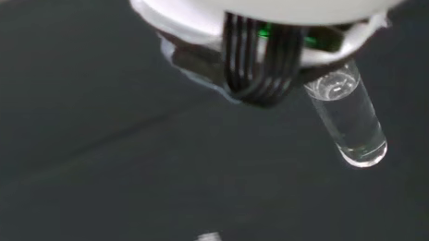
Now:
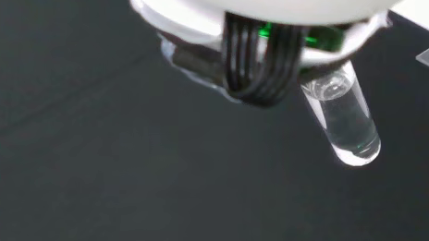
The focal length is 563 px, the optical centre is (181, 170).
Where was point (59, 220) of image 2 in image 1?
[314, 167]
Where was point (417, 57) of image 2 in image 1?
out of view
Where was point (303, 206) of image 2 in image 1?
out of view
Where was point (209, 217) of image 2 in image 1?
out of view
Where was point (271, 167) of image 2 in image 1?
out of view
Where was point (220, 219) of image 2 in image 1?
out of view
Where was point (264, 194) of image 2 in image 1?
out of view
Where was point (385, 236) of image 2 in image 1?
out of view
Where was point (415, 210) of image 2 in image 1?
out of view
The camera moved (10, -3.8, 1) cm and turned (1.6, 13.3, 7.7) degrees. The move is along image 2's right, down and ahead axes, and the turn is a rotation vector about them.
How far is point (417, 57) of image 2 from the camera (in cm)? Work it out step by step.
Match in image 1: out of view, so can't triangulate
Depth by eye ≈ 54.9 cm
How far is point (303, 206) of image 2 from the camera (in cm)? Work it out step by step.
Match in image 1: out of view, so can't triangulate
Depth by eye ≈ 45.3 cm
